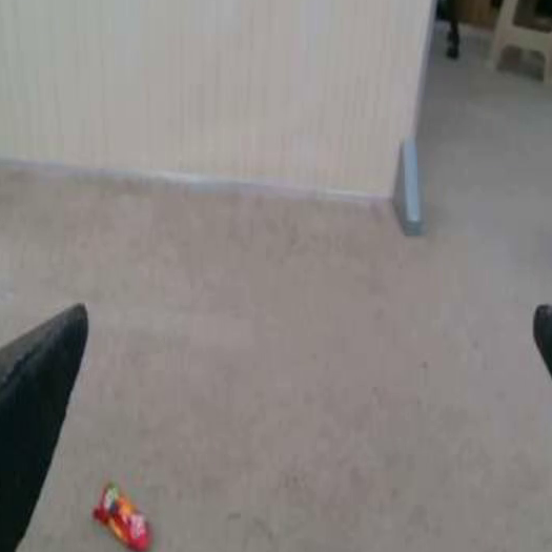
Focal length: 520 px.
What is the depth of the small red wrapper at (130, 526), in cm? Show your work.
Actual span: about 6.7 cm
Edges: (100, 497), (149, 544)
Span in the image = sqrt((149 - 100)^2 + (544 - 497)^2) = 68 px
Depth = focal length * actual span / span in the image = 520 * 6.7 / 68 = 51.2 cm
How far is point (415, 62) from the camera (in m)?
1.052
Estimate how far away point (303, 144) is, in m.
1.121
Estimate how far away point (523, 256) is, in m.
1.012
